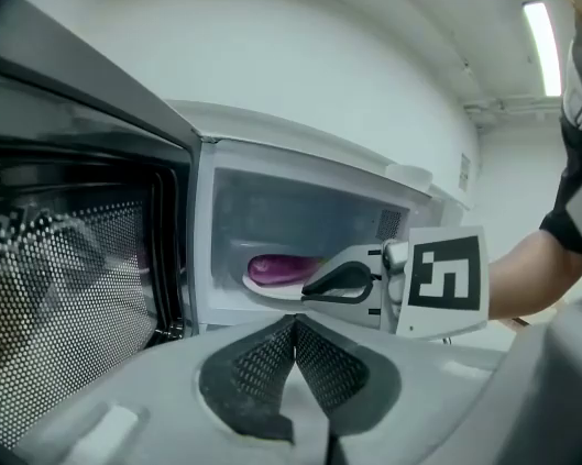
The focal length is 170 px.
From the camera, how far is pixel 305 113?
1.078 metres

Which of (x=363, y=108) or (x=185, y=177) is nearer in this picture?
(x=185, y=177)

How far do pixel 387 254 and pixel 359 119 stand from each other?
151.0cm

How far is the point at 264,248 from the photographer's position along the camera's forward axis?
45.1 cm

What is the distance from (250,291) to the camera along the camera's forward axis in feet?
0.855

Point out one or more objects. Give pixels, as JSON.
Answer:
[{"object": "purple eggplant", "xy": [279, 268]}, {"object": "white plate", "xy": [262, 288]}]

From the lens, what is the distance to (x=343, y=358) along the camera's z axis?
63 mm

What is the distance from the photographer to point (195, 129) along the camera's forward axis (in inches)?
4.73

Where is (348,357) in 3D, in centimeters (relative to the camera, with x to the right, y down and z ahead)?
(2.5, 5.6, 6.1)

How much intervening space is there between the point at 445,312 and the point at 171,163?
21.3 centimetres

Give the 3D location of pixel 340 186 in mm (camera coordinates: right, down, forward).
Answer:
(60, -57, 194)

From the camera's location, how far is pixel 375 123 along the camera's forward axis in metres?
1.225

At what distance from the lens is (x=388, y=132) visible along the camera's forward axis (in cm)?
127.9

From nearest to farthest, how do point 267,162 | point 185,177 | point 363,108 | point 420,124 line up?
point 185,177 → point 267,162 → point 363,108 → point 420,124

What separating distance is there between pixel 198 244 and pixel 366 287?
193mm

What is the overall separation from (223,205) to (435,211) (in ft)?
1.450

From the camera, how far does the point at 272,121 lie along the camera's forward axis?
3.581 feet

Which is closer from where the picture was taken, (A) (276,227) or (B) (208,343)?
(B) (208,343)
